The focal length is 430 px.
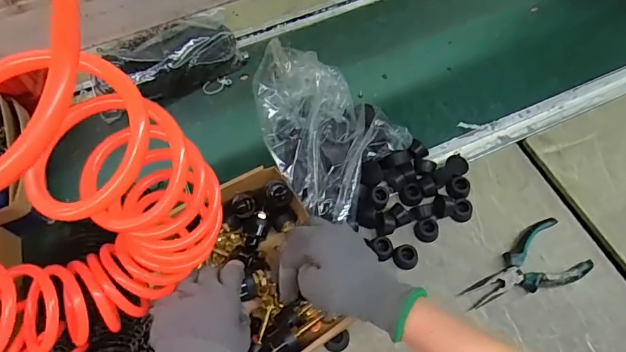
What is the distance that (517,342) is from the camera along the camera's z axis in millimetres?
492

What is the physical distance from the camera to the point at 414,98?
0.65 m

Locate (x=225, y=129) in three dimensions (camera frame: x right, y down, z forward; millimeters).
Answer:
(-130, -69, 631)

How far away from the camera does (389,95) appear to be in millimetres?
656

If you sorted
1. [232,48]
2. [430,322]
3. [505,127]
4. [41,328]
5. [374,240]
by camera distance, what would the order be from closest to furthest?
[430,322] → [41,328] → [374,240] → [505,127] → [232,48]

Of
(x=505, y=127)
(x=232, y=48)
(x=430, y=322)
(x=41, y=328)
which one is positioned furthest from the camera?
(x=232, y=48)

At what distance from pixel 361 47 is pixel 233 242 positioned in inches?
15.05

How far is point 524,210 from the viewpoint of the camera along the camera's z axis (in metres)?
0.57

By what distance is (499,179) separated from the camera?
583 mm

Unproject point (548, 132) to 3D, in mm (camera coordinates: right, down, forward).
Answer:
(340, -62, 617)

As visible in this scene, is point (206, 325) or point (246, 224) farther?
point (246, 224)

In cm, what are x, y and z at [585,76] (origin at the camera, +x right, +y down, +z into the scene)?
(43.8, -16.0, 68.7)

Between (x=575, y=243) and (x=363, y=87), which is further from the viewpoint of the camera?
(x=363, y=87)

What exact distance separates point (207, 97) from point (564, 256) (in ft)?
1.78

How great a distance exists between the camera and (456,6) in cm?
74.5

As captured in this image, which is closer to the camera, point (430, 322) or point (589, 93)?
point (430, 322)

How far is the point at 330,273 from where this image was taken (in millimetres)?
368

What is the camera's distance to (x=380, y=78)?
2.213 ft

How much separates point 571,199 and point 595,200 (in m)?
0.03

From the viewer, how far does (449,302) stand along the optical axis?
0.51 metres

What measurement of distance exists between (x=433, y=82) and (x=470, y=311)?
0.34 meters

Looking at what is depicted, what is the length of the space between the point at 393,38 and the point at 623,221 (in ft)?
1.39

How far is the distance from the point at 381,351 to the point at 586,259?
0.28 meters
